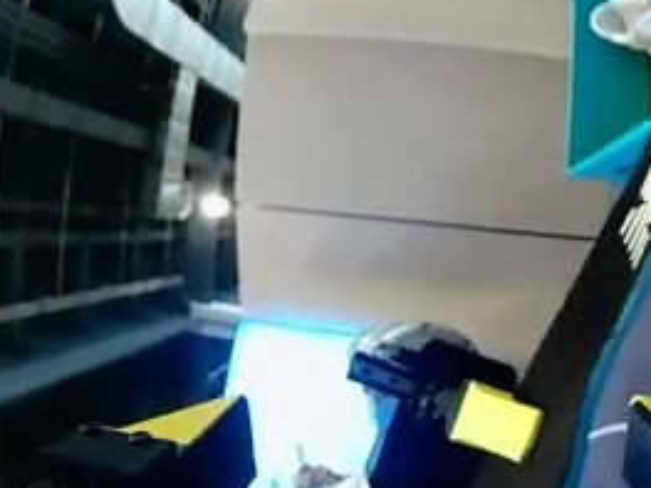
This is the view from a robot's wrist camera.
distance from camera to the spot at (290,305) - 219.5 cm
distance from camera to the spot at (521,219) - 187.4 cm
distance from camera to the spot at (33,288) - 437.7 cm
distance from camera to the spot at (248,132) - 203.1 cm
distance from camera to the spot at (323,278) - 212.6 cm
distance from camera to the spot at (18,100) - 374.5 cm
